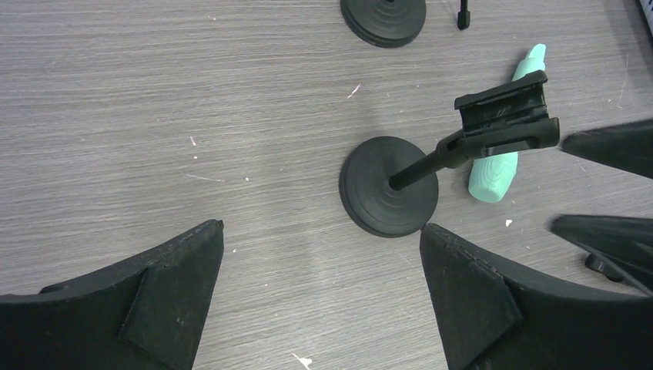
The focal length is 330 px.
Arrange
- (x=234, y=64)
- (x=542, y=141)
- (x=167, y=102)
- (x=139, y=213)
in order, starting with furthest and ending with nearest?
(x=234, y=64) → (x=167, y=102) → (x=139, y=213) → (x=542, y=141)

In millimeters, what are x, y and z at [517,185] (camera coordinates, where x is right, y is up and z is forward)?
(235, 2, 408)

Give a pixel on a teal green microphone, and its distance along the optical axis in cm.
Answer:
(500, 166), 35.6 cm

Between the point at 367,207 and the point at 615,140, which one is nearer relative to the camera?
the point at 615,140

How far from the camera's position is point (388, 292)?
0.35m

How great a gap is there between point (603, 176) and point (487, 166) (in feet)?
0.69

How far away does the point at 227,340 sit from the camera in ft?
1.01

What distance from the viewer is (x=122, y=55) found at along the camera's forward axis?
340mm

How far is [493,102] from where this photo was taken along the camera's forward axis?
0.20 metres

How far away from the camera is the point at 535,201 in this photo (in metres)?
0.41

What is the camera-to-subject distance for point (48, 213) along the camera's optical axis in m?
0.30

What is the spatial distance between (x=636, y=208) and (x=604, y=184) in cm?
5.6

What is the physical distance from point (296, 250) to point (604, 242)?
0.24 meters

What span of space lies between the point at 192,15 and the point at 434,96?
0.965ft

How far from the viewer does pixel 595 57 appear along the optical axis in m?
0.48

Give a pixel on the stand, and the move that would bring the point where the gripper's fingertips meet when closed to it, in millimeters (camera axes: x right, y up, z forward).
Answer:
(389, 185), offset (69, 20, 202)

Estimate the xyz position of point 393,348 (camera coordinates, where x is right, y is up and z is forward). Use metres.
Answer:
(0.069, -0.165, 0.339)

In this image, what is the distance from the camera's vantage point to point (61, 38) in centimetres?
33.1

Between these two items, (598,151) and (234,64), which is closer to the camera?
(598,151)
